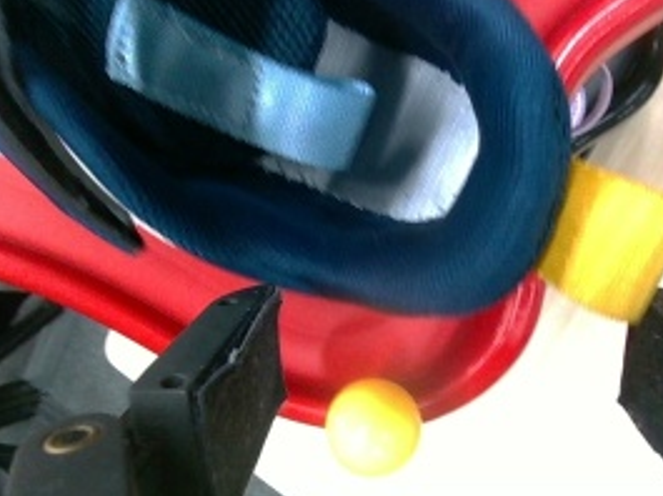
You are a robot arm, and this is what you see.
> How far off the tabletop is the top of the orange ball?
13.7 in.
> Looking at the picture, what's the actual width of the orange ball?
1.2 in.
